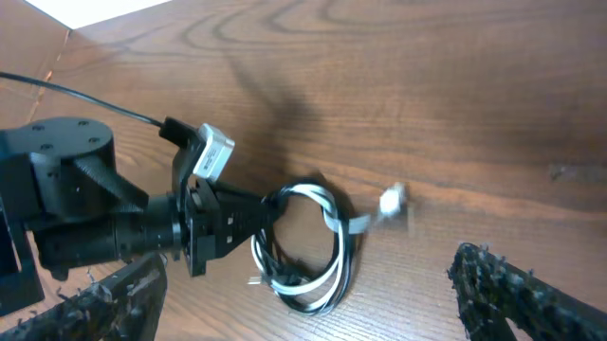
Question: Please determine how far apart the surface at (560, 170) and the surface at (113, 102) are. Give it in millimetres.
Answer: 700mm

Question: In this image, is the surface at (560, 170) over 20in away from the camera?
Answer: no

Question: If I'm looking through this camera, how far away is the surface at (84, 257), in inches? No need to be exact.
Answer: 10in

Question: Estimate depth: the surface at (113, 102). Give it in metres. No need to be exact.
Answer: 0.61m

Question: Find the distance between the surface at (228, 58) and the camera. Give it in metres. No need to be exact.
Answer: 0.48m

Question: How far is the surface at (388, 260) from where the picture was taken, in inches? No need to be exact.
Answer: 11in

